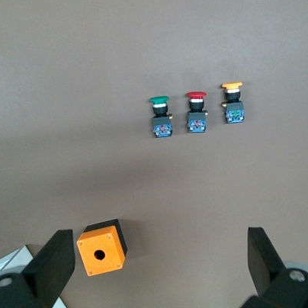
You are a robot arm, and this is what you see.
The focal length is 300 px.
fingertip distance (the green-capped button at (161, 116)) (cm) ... 42.0
